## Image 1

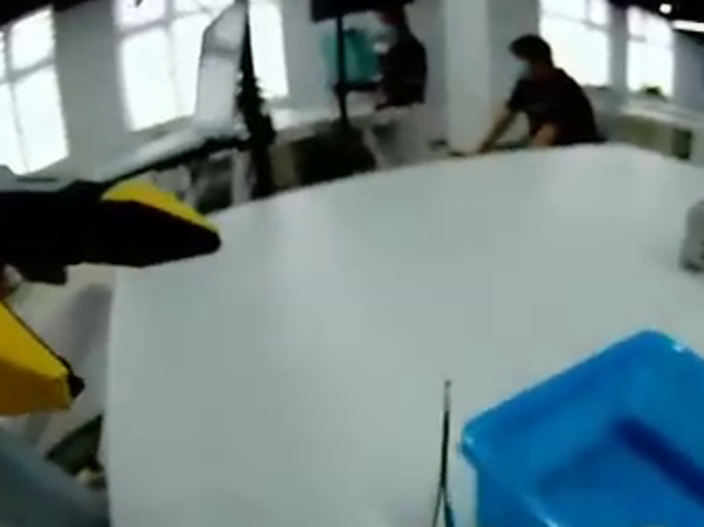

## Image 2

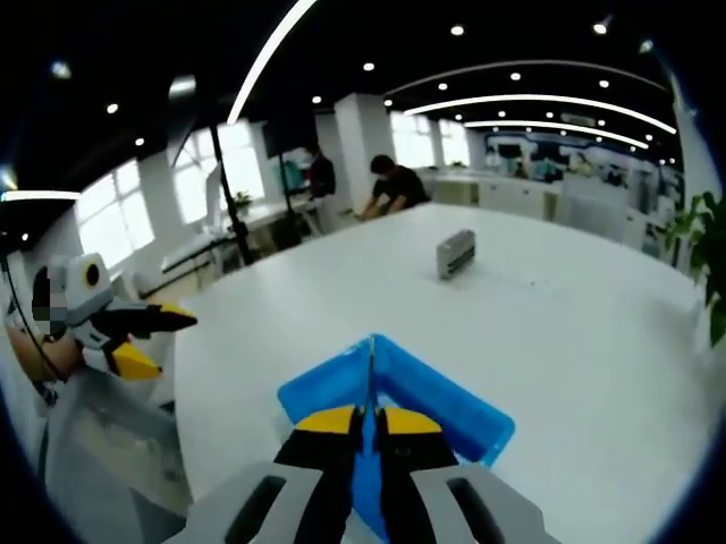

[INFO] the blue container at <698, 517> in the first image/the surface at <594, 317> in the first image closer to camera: the blue container at <698, 517> in the first image
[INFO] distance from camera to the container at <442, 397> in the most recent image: 0.186 metres
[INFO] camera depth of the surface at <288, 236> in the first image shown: 0.517 metres
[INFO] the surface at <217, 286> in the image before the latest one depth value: 0.418 metres
